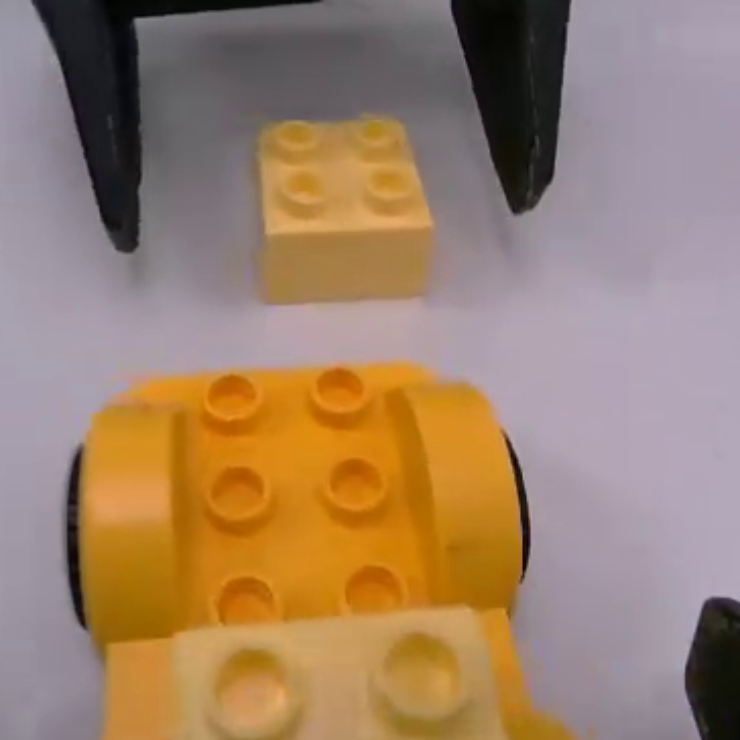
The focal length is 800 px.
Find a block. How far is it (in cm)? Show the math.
Pixel: (342, 196)
Endpoints: (341, 125), (348, 300)
Size in pixels = √((348 − 341)² + (300 − 125)²) = 175 px
Real size ≈ 3.7 cm
Depth = focal length × real size / size in pixels = 800 × 3.7 / 175 = 16.9 cm
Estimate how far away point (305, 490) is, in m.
0.112
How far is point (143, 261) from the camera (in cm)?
17.2
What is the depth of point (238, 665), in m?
0.079
